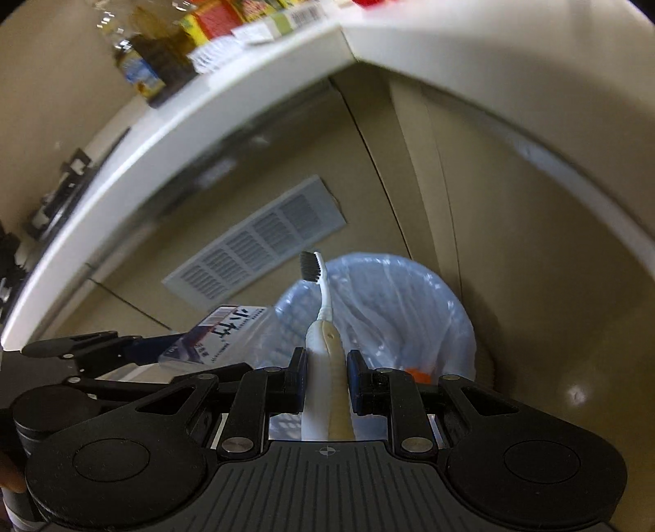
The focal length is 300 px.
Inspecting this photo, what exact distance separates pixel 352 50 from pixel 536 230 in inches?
7.74

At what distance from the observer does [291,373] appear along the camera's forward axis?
0.102 meters

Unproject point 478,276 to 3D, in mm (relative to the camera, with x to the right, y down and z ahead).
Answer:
(176, -7, 319)

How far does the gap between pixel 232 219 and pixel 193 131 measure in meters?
0.115

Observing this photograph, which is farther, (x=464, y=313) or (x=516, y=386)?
(x=516, y=386)

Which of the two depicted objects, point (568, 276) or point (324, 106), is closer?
point (568, 276)

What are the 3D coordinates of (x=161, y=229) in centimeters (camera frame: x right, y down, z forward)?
(-17.4, -5.7, 28.9)

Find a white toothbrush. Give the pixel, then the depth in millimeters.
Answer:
[323, 327], 142 millimeters

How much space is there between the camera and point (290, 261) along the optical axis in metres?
0.385

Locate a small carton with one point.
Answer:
(287, 20)

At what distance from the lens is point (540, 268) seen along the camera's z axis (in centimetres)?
17.3

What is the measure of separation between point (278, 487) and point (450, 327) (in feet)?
0.871

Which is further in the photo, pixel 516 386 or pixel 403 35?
pixel 516 386

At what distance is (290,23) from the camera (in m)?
0.234

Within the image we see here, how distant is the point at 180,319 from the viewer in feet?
1.295

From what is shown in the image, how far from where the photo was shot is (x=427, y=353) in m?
0.387

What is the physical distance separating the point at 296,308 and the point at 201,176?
197 mm

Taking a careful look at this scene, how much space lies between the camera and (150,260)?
31.1 centimetres

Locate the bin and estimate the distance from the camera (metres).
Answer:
(409, 303), 0.366 metres

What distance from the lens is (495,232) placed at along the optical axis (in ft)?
0.723
